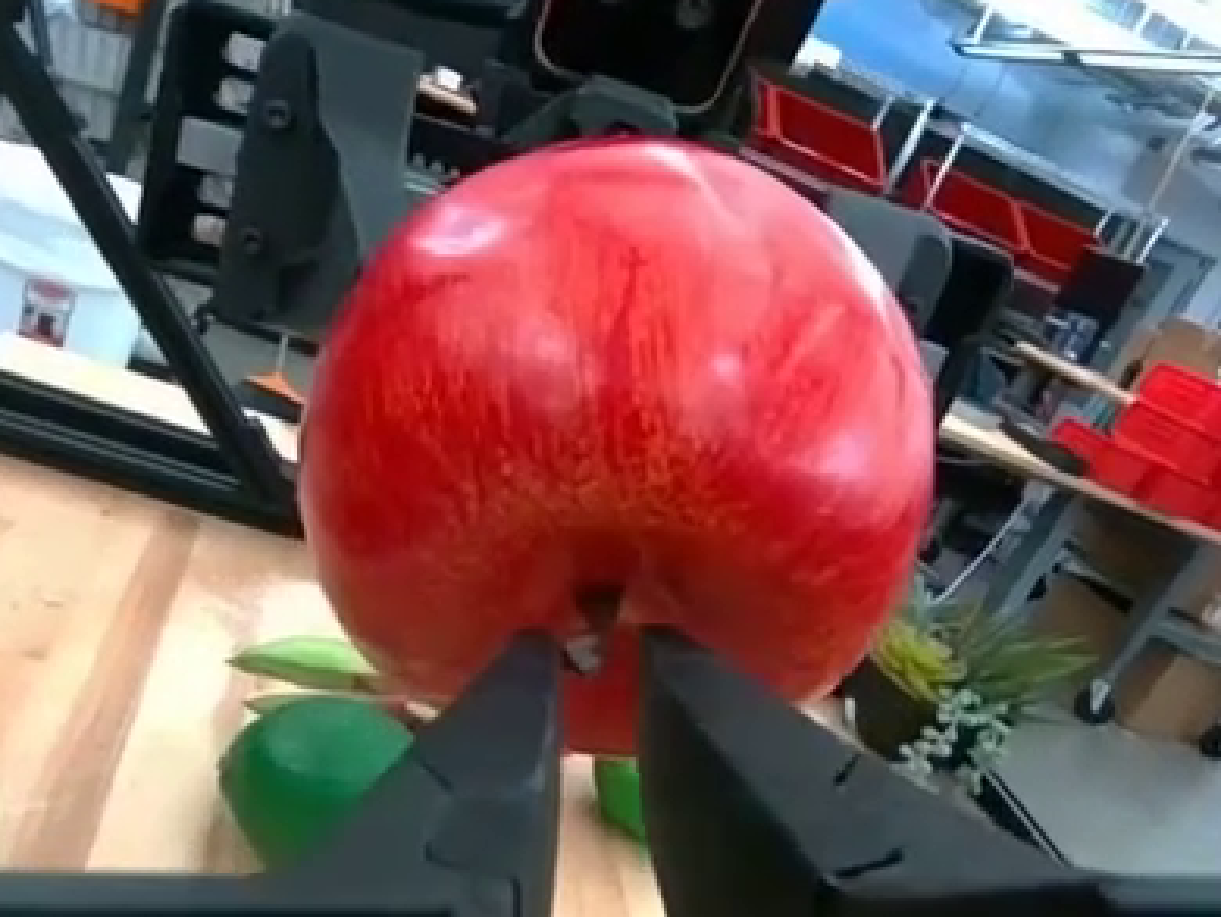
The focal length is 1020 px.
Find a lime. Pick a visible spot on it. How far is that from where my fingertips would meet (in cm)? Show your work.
Where the fingertips would meet: pixel (591, 663), depth ≈ 10.9 cm
Lime: pixel (317, 749), depth ≈ 39.2 cm
Forward = object depth − fingertip depth = 39.2 − 10.9 = 28.3 cm
Right of the fingertips ≈ -7.8 cm
Down from the fingertips ≈ 8.2 cm
Distance = √(forward² + right² + down²) = √(28.3² + (-7.8)² + 8.2²) = 30.5 cm
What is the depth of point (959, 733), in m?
0.637
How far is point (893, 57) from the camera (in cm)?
457.2
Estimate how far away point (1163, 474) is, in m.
2.587
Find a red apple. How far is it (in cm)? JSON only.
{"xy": [618, 420], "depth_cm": 10.7}
